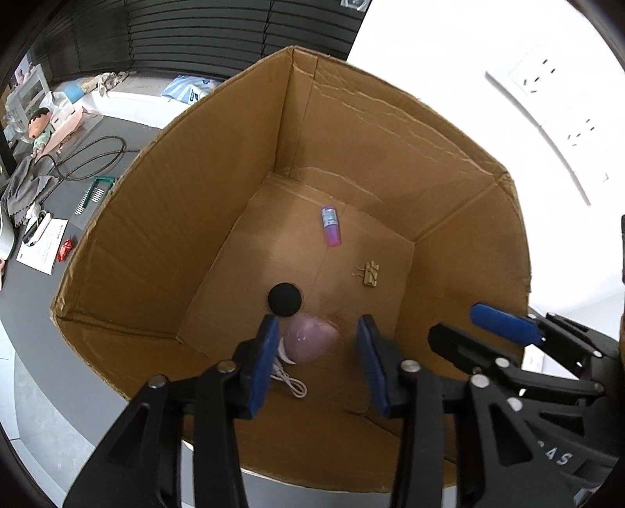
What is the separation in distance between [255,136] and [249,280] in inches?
6.51

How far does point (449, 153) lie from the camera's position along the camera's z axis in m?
0.210

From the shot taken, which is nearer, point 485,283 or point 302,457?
point 302,457

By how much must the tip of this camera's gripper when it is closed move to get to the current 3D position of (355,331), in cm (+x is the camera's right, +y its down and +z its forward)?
(4.7, 5.7, 16.0)

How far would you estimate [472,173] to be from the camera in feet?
0.703

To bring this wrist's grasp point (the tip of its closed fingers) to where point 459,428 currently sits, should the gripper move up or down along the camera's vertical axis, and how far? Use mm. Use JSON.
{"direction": "down", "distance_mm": 21}

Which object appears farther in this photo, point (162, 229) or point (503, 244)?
point (503, 244)

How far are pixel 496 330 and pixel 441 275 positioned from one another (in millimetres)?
139

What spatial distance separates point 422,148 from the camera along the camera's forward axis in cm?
22.3

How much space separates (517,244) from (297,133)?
0.271 metres

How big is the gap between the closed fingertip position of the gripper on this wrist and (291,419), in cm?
9.7

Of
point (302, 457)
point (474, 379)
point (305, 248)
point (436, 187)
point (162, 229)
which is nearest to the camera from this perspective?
point (474, 379)

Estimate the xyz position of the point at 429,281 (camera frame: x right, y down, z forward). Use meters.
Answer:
(0.139, 0.029, 0.276)

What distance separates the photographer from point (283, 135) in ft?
0.907

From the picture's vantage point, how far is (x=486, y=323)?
130 millimetres

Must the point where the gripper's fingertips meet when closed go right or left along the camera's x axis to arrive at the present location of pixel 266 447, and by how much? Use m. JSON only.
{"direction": "left", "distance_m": 0.026}

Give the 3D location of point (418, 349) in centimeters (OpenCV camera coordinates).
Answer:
(10.9, 10.0, 23.3)

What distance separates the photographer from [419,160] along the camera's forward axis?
0.238 m

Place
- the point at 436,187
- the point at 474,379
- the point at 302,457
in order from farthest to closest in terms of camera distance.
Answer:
the point at 436,187 > the point at 302,457 > the point at 474,379

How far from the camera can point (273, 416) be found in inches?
5.83

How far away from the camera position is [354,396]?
0.857 ft

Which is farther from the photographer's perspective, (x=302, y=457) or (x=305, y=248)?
(x=305, y=248)

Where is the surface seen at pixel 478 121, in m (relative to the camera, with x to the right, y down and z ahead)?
(0.165, -0.141, 0.176)

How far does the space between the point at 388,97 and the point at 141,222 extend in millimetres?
231

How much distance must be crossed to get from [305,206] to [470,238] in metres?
0.220

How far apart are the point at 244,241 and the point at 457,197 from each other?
0.898 feet

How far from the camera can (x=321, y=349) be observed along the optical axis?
0.808ft
